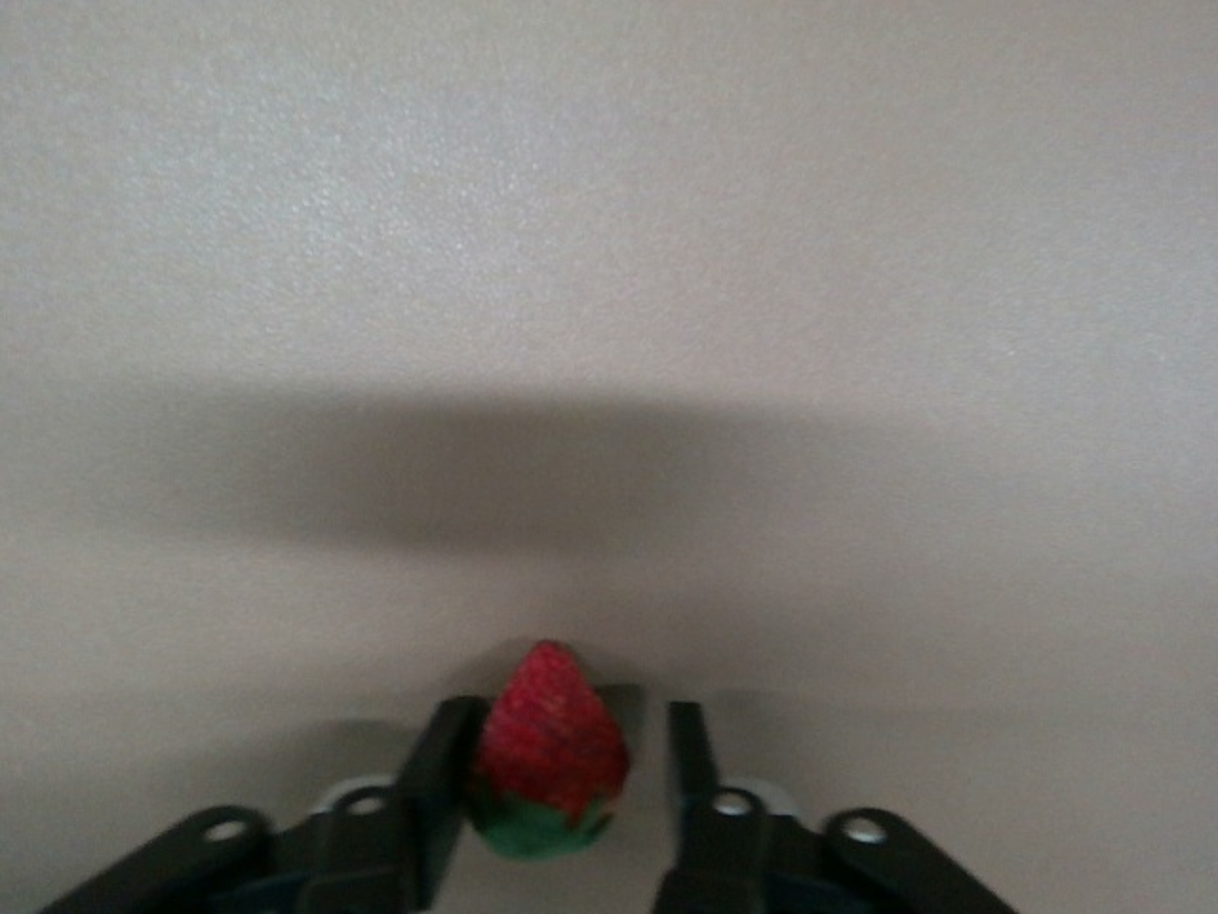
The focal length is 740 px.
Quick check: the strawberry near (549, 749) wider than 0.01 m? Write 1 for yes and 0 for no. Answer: 1
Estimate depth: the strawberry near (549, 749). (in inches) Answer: 5.0 in
